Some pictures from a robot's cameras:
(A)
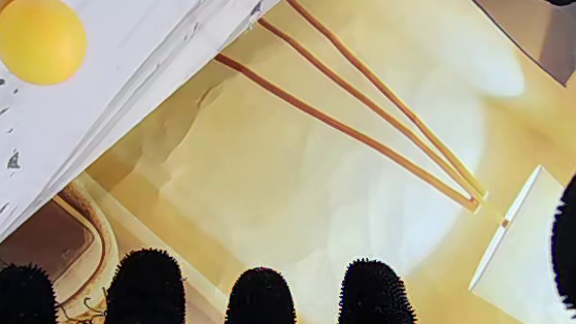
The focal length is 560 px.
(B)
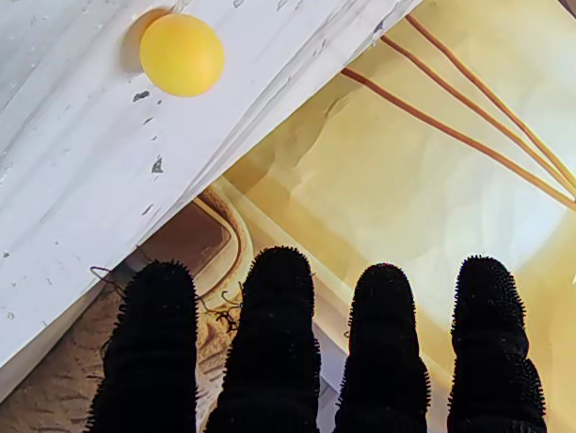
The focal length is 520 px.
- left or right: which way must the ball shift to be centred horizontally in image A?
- right
